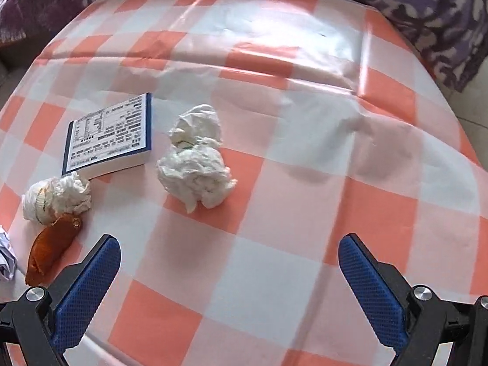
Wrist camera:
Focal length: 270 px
The estimated width of the white tissue wad at (193,172) is 4.1 cm.
The estimate for the length of the white tissue wad at (193,172) is 6.0 cm.
Measured from the camera, the white tissue wad at (193,172) is 15.8 cm away.
